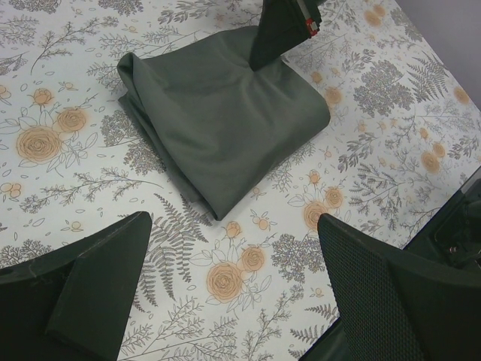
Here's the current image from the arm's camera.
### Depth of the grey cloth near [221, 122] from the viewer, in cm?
33.9 centimeters

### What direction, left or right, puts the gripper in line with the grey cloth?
left

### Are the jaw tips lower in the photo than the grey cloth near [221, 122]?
yes

